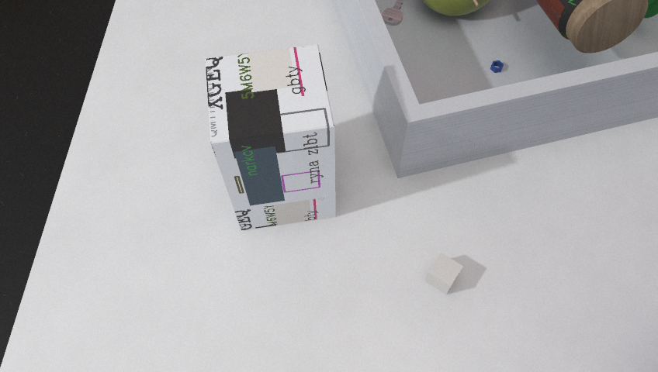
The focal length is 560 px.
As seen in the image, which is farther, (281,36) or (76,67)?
(76,67)

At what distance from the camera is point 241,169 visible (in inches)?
13.87

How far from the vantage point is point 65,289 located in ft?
1.332

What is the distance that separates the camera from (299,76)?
34.7 cm

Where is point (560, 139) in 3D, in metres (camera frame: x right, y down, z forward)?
(0.190, -0.038, 0.462)

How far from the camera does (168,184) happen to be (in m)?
0.448

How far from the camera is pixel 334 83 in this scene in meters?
0.497

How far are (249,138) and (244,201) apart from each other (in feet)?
0.247

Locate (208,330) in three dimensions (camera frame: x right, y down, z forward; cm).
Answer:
(-8.4, 10.0, 39.0)

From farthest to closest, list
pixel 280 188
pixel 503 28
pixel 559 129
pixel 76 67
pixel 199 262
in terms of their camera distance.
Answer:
pixel 76 67
pixel 503 28
pixel 559 129
pixel 199 262
pixel 280 188

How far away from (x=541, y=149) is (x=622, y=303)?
0.438ft

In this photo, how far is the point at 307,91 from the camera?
0.341 m

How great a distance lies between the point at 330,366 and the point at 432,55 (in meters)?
0.287

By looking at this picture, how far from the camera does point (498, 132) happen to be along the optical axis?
0.425 metres

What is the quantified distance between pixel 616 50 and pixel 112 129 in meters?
0.449

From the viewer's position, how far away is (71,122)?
130.9cm

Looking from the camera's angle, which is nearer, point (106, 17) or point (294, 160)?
point (294, 160)
